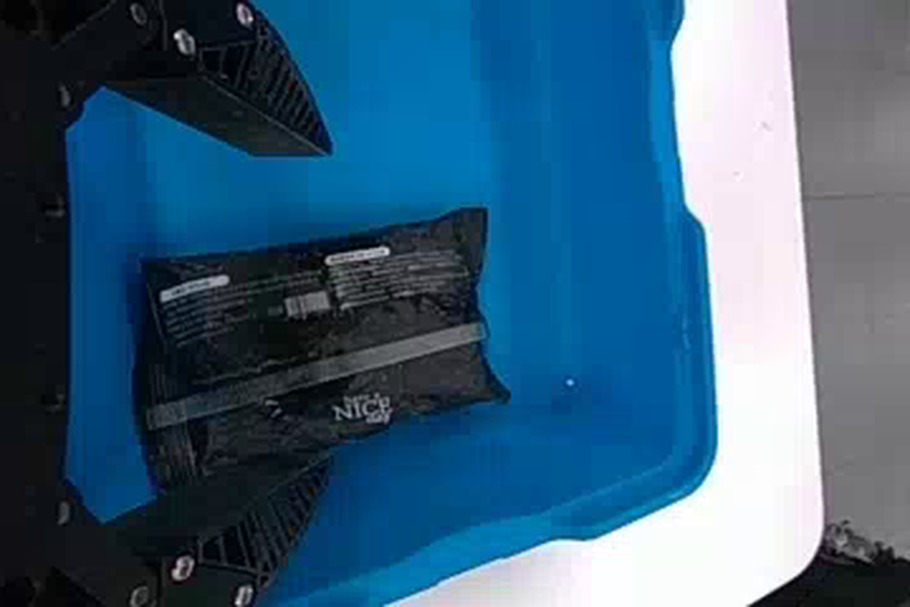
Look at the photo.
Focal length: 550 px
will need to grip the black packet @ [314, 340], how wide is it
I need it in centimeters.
7.4 centimeters

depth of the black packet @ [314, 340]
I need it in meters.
0.199 meters

